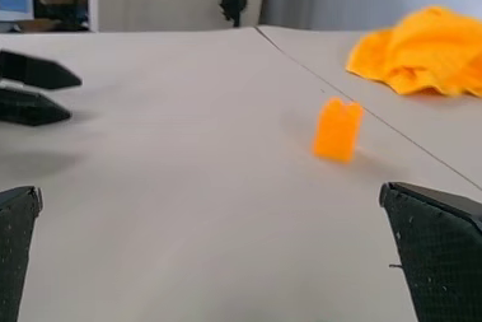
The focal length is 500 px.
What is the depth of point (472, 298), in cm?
7.3
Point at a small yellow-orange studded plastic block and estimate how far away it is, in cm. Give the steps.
Pixel: (340, 119)
Endpoints: (331, 158), (343, 103)
Size in the image = √((343 − 331)² + (158 − 103)²) = 56 px
True size ≈ 4.6 cm
Distance = focal length × true size / size in the image = 500 × 4.6 / 56 = 41.1 cm
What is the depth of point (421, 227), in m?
0.089
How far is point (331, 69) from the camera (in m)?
0.625
